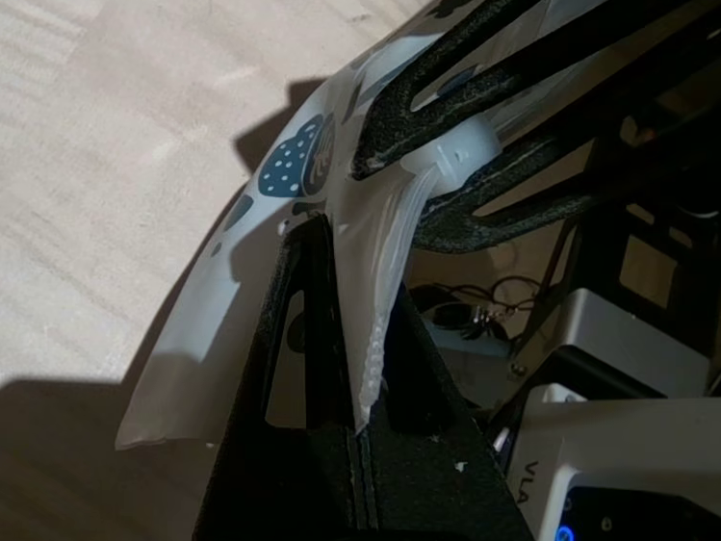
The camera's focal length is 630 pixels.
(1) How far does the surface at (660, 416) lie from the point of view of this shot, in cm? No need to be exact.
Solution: About 39 centimetres
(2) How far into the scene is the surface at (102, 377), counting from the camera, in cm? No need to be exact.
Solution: About 19 centimetres
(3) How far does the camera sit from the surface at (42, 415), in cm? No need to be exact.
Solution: About 18 centimetres
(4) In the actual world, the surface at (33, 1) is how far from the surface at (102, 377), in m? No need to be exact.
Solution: About 0.13 metres
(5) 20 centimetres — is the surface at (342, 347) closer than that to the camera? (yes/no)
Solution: Yes
